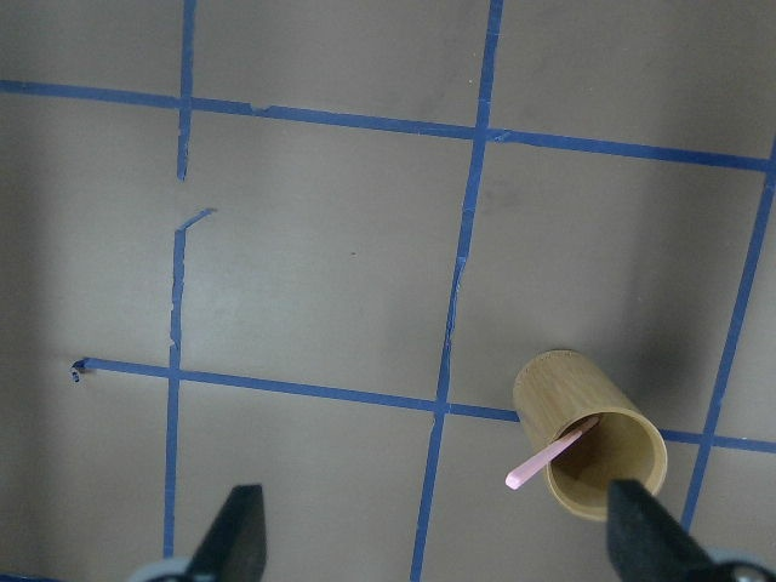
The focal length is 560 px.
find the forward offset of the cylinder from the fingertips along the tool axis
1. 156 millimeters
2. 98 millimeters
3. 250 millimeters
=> 3
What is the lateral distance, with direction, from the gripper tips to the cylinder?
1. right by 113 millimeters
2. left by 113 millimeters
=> 1
